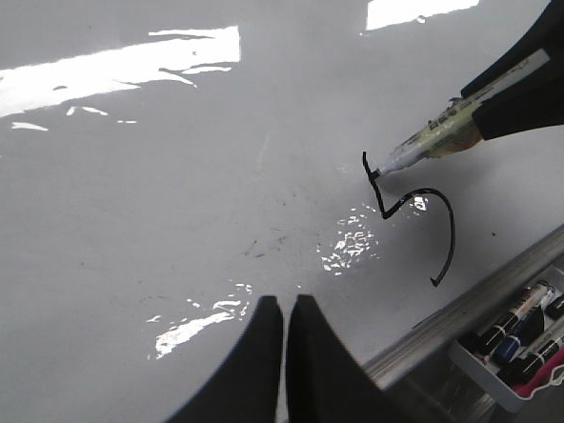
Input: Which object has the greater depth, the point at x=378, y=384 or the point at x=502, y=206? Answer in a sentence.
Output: Given the point at x=378, y=384 and the point at x=502, y=206, the farther one from the lens is the point at x=502, y=206.
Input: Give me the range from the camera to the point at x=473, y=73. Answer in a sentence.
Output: In this image, the depth of the point at x=473, y=73 is roughly 39.0cm.
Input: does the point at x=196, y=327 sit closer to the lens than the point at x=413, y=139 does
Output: yes
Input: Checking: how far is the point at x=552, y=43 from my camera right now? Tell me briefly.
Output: The point at x=552, y=43 sits 25.0cm from the camera.
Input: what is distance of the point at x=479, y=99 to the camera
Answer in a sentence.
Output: The distance from the camera to the point at x=479, y=99 is 26.5cm.
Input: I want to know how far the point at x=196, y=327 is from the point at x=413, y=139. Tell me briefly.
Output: The point at x=196, y=327 and the point at x=413, y=139 are 17.0cm apart.
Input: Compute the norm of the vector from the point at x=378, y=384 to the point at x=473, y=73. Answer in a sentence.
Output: Measured point to point, the point at x=378, y=384 and the point at x=473, y=73 are 26.3cm apart.
